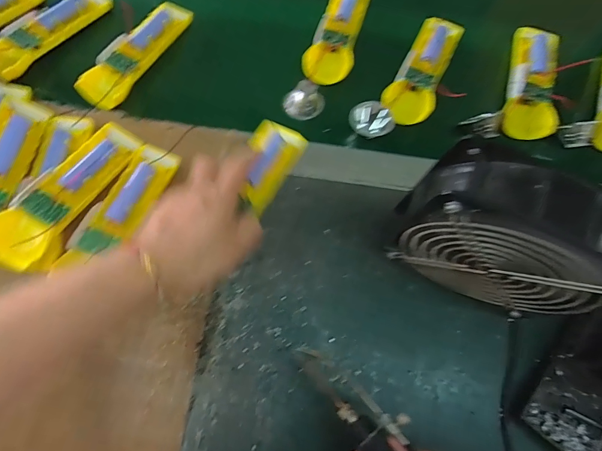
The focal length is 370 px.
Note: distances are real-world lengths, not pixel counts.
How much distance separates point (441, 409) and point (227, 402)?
0.188 metres

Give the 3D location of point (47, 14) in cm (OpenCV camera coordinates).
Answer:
(-29.1, -24.3, 39.9)

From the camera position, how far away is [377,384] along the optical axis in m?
0.340

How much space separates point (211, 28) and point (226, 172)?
1.334ft

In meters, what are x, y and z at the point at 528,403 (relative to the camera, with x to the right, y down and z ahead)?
(0.189, 0.150, 0.331)

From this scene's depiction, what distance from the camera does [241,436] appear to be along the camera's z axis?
1.029 feet

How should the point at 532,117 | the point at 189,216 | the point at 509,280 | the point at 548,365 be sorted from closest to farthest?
the point at 189,216, the point at 509,280, the point at 548,365, the point at 532,117

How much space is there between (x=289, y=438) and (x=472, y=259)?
0.209 metres

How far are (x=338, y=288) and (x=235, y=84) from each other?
0.412 metres

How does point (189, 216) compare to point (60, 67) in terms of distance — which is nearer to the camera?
point (189, 216)

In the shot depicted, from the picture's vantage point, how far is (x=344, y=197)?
0.385 metres

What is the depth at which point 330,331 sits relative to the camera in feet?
1.151

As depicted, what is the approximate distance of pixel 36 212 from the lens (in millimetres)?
298

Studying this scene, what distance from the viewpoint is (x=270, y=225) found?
0.378 metres

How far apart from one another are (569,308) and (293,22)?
1.687 ft

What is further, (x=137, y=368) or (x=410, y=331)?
(x=410, y=331)

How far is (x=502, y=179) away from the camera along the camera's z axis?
9.94 inches

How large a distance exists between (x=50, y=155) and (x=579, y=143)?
52.6 cm

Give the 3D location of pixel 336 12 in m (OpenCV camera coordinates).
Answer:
(0.040, -0.247, 0.433)

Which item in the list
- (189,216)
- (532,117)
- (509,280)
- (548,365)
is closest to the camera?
(189,216)

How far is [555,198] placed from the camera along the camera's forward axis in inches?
9.59

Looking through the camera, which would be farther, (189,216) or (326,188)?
(326,188)

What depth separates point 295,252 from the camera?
37.2 cm
